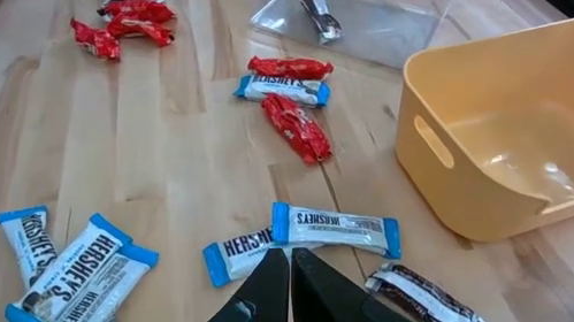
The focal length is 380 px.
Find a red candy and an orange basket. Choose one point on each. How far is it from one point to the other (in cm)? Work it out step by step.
Red candy: pixel (297, 127), depth ≈ 32.8 cm
Orange basket: pixel (513, 139), depth ≈ 32.8 cm
Gap across the image ≈ 19.1 cm
Depth gap = 32.8 - 32.8 = 0.0 cm
Total distance = sqrt(gap across the image^2 + depth gap^2) = sqrt(19.1^2 + 0.0^2) = 19.1 cm
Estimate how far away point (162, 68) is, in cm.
40.8
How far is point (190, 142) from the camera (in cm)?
34.2
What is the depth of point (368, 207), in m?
0.295
